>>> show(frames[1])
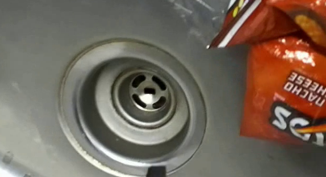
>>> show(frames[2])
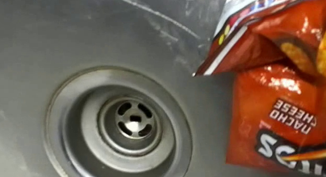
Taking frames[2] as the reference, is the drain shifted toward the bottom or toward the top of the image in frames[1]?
toward the top
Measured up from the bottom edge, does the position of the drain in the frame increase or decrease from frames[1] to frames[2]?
decrease
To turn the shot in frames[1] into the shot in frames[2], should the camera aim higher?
yes
